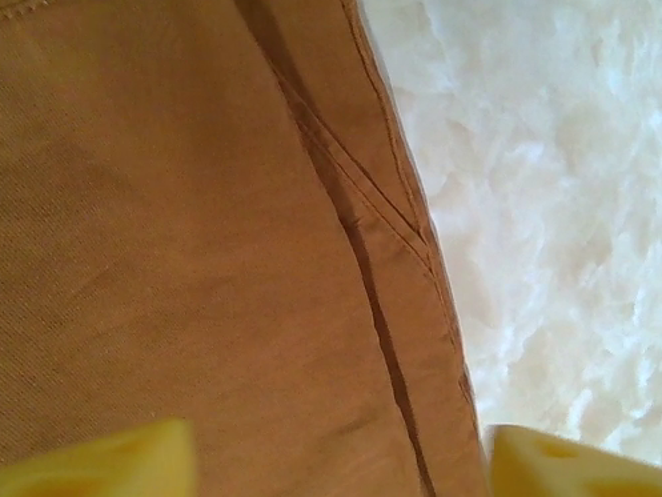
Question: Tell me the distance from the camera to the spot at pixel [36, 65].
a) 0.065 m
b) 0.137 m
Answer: b

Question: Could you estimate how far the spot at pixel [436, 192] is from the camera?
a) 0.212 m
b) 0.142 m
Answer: a

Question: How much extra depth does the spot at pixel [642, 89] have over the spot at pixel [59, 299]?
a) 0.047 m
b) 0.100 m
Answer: b

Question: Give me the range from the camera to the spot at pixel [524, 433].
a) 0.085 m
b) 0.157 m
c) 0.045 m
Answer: a

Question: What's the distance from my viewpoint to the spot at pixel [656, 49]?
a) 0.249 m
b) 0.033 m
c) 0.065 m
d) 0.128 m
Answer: a

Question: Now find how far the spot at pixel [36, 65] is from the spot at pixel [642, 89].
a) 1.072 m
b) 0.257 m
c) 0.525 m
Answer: b

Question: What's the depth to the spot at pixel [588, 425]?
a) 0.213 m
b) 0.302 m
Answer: b

